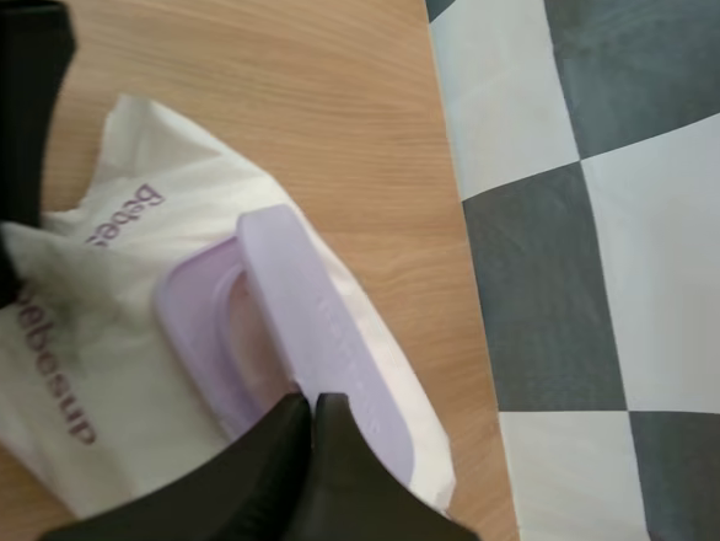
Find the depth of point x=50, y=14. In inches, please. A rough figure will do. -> 4
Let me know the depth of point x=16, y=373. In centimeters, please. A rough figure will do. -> 13
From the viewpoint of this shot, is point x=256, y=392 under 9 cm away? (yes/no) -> no
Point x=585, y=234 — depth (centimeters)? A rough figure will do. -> 29
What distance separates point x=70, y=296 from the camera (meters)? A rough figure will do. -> 0.13
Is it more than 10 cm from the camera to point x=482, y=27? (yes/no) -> yes
